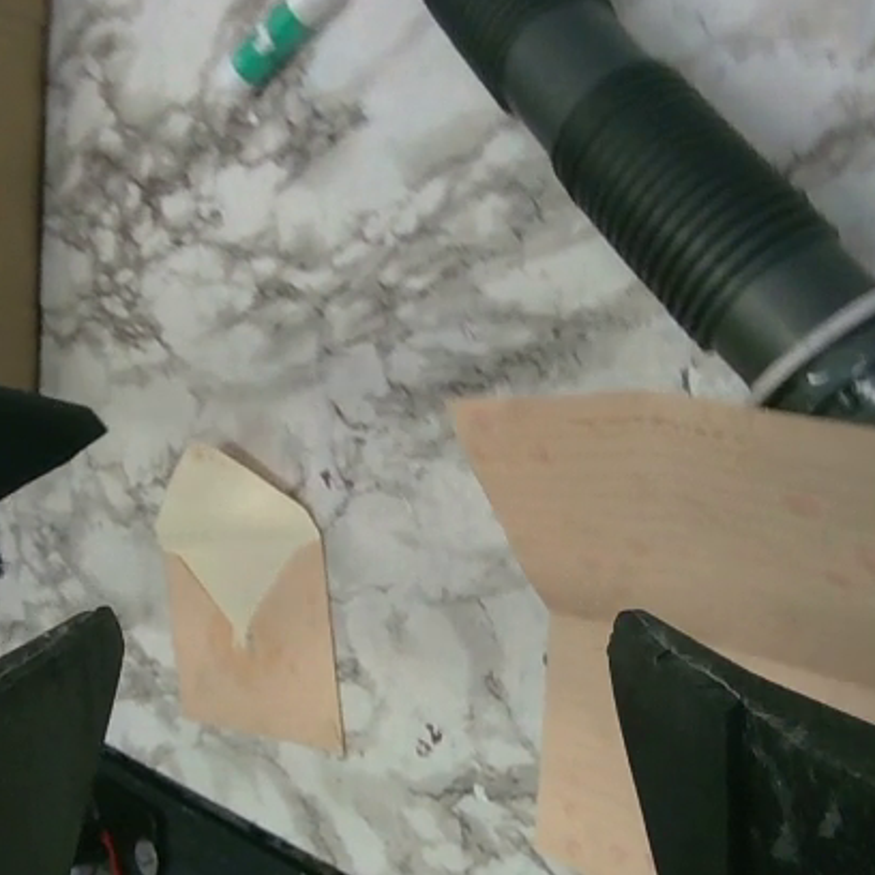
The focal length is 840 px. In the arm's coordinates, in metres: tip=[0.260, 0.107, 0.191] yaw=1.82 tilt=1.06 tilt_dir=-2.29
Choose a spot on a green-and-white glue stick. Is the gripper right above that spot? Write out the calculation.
Green-and-white glue stick: pixel (286, 28)
Where the gripper would land: (722, 553)
Error right in the image ≈ -0.219 m
Error up in the image ≈ 0.236 m
Image right, in the arm's axes = (cos(yaw), sin(yaw)) = (cos(1.82), sin(1.82)) = (-0.247, 0.969)
Image up, in the arm's axes = (-sin(yaw), cos(yaw)) = (-0.969, -0.247)
Move = error right · image right + error up · image up = -0.219 · (-0.247, 0.969) + 0.236 · (-0.969, -0.247) = (-0.175, -0.271) m
New position = tip + move = (0.260, 0.107) + (-0.175, -0.271) = (0.085, -0.164) m
Length of the move = √((-0.175)² + (-0.271)²) = 0.323 m
Lined up (within 0.02 m)? 0.323 ≥ 0.02, so no
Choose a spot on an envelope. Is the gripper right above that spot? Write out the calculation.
Envelope: pixel (243, 547)
Where the gripper would land: (722, 553)
Error right in the image ≈ -0.297 m
Error up in the image ≈ -0.019 m
Image right, in the arm's axes = (cos(yaw), sin(yaw)) = (cos(1.82), sin(1.82)) = (-0.247, 0.969)
Image up, in the arm's axes = (-sin(yaw), cos(yaw)) = (-0.969, -0.247)
Move = error right · image right + error up · image up = -0.297 · (-0.247, 0.969) + (-0.019) · (-0.969, -0.247) = (0.092, -0.283) m
New position = tip + move = (0.260, 0.107) + (0.092, -0.283) = (0.352, -0.176) m
Length of the move = √(0.092² + (-0.283)²) = 0.298 m
Lined up (within 0.02 m)? 0.298 ≥ 0.02, so no
